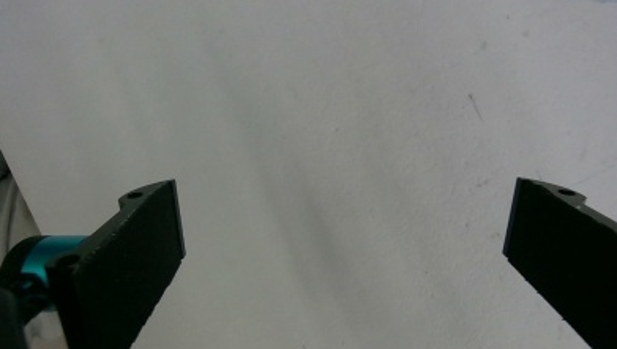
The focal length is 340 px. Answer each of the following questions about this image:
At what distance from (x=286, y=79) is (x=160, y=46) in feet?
0.232

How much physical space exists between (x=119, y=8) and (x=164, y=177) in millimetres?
95

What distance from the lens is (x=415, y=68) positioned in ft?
0.585

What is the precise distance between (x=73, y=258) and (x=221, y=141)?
12.4 centimetres

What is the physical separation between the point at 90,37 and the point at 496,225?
0.783 feet

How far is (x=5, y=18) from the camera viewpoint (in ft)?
0.607

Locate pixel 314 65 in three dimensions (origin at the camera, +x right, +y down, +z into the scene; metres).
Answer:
(0.003, -0.057, 0.180)

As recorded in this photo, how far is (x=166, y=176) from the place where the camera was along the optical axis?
0.183 metres

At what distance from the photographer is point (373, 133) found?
180 millimetres

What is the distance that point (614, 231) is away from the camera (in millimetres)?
66

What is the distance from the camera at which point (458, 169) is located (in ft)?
0.586

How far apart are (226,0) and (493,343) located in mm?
228

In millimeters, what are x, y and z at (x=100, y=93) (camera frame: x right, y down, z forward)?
(-113, -44, 184)

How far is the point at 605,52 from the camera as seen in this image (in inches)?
6.89

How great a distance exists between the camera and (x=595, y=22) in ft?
0.574

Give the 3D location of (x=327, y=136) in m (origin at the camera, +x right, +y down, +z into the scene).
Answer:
(0.010, -0.020, 0.180)

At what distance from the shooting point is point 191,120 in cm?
18.2

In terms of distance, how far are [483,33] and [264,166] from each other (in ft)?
0.438
